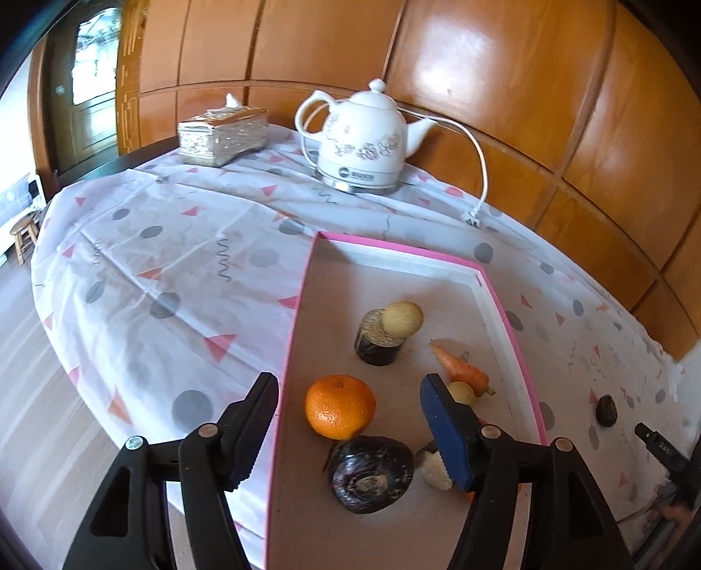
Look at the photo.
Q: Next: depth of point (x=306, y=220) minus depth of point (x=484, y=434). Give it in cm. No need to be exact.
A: Along the depth axis, point (x=306, y=220) lies beyond point (x=484, y=434) by 25cm.
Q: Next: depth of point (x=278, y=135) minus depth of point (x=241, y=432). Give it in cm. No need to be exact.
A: Along the depth axis, point (x=278, y=135) lies beyond point (x=241, y=432) by 46cm.
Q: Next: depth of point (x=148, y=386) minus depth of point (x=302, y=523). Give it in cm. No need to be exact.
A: Along the depth axis, point (x=148, y=386) lies beyond point (x=302, y=523) by 3cm.
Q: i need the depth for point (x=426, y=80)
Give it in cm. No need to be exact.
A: Looking through the camera, point (x=426, y=80) is about 36cm away.
